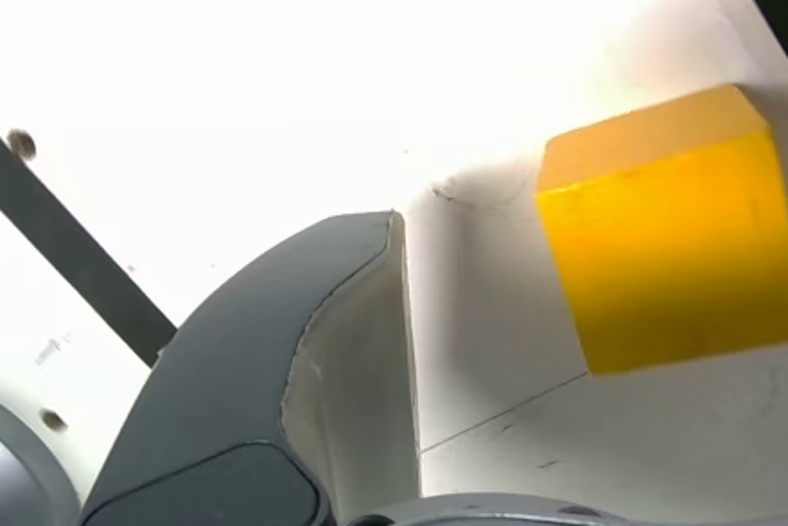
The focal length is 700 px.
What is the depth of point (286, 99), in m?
0.172
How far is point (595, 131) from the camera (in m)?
0.148
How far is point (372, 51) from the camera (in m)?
0.162
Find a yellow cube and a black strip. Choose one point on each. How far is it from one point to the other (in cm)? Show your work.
Yellow cube: at (661, 201), depth ≈ 11.9 cm
Black strip: at (11, 185), depth ≈ 20.4 cm
Gap across the image ≈ 15.9 cm
Depth gap = 20.4 - 11.9 = 8.5 cm
Distance = √(gap across the image² + depth gap²) = √(15.9² + 8.5²) = 18.0 cm
